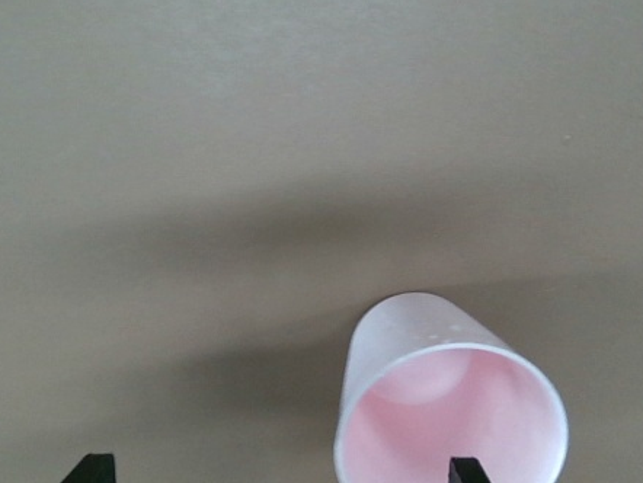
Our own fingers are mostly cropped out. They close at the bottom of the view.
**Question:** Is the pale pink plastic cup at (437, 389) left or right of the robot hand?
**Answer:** right

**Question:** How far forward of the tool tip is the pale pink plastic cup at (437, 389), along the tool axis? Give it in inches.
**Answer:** 3.7 inches

